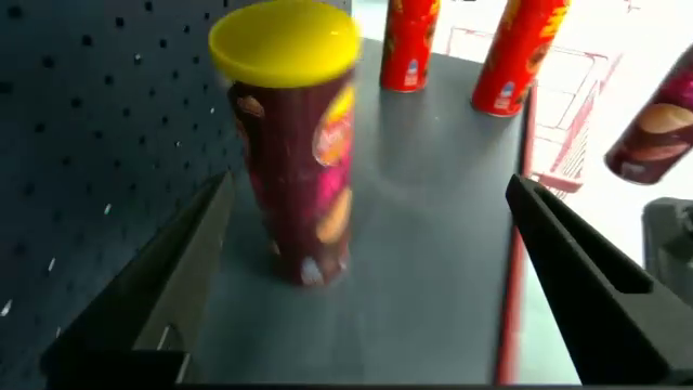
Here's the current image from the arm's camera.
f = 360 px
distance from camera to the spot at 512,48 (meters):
0.394
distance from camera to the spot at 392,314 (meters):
0.286
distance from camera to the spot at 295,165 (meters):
0.189
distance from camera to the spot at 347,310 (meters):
0.290
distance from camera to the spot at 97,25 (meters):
0.207
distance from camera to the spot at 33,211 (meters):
0.203
